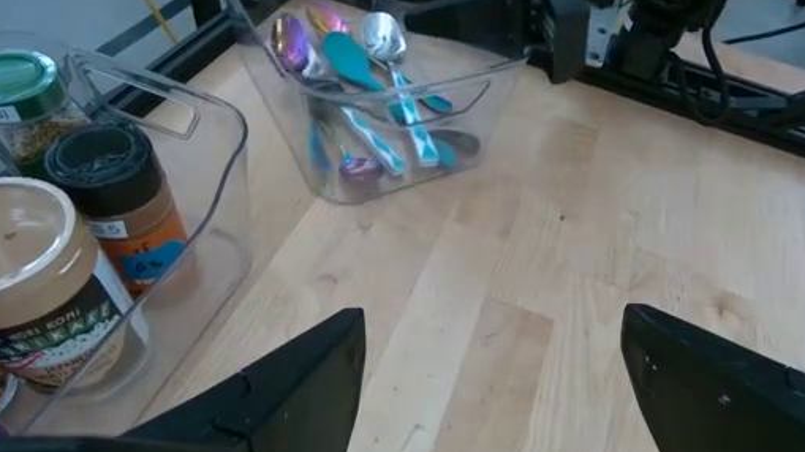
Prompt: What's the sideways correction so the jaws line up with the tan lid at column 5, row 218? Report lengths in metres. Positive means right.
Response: -0.184

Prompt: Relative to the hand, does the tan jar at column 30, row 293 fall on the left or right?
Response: left

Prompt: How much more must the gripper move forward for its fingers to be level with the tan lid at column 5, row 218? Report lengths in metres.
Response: 0.093

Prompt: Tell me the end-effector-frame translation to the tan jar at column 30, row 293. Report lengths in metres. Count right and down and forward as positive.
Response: [-0.164, 0.030, 0.072]

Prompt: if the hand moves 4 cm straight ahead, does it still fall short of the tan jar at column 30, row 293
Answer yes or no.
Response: Yes

